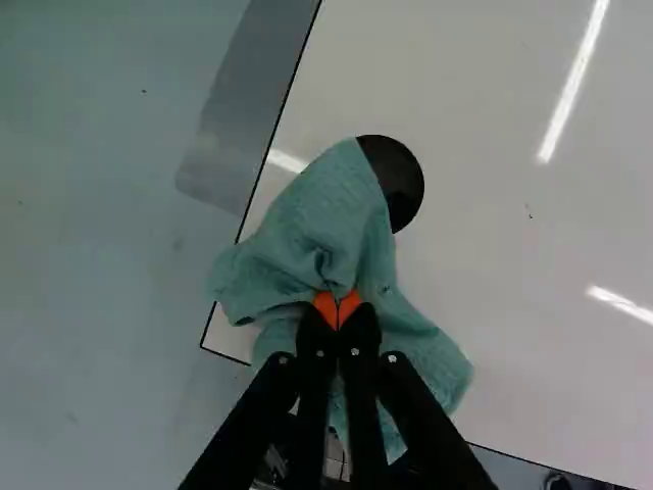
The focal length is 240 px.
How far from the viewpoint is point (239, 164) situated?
3.231 ft

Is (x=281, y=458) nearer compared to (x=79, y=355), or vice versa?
(x=281, y=458)

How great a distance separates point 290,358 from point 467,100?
24.9 cm

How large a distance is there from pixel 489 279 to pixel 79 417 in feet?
5.38

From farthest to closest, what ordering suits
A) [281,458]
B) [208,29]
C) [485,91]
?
[208,29], [281,458], [485,91]

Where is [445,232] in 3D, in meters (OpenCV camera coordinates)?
(0.098, -0.019, 0.217)

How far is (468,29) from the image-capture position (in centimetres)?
20.8

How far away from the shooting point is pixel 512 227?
216 millimetres

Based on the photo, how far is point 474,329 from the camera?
0.724 feet

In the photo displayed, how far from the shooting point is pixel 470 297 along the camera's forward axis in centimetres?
21.9

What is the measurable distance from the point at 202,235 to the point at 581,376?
110.9cm

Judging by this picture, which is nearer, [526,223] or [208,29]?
[526,223]

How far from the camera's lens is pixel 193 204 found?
3.257ft

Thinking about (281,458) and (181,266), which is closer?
(281,458)

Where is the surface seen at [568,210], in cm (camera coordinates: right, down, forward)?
(20.8, -3.8, 21.4)

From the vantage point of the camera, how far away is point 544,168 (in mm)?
213

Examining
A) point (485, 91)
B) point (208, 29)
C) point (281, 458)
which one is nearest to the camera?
point (485, 91)

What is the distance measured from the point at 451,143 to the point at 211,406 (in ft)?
4.11

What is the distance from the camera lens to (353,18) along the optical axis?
0.686 feet

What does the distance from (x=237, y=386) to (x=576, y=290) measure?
1136mm

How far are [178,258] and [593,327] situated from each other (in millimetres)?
1178

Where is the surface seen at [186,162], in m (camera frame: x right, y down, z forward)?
(-0.605, -0.369, 0.988)

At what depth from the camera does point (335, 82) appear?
0.21 meters
